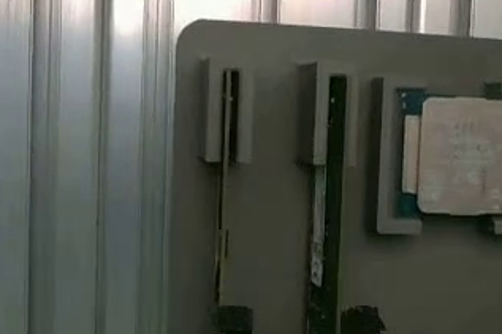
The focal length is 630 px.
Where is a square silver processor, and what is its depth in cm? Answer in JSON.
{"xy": [471, 136], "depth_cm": 22.9}
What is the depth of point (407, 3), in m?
0.246
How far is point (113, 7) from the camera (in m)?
0.227
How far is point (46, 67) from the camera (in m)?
0.224
